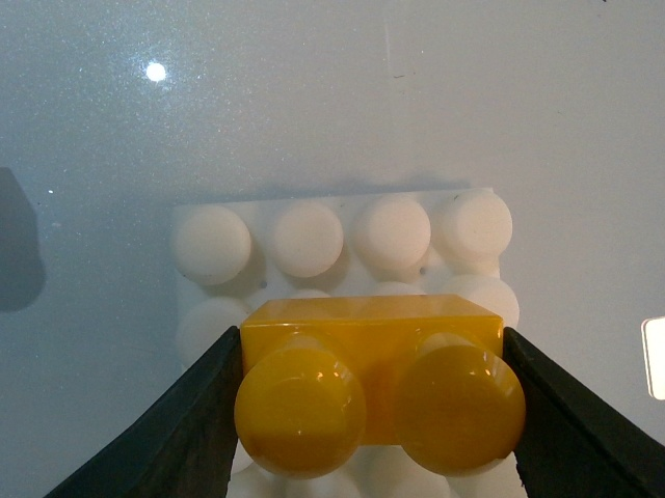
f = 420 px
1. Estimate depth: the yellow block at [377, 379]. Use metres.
Roughly 0.089 meters from the viewpoint.
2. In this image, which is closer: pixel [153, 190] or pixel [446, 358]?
Pixel [446, 358] sits closer.
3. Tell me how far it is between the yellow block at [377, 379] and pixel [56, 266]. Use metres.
Best guess: 0.133 meters.
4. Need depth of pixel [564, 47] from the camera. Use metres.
Pixel [564, 47] sits about 0.178 meters away.
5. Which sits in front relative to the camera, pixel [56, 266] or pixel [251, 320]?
Pixel [251, 320] is nearer the lens.
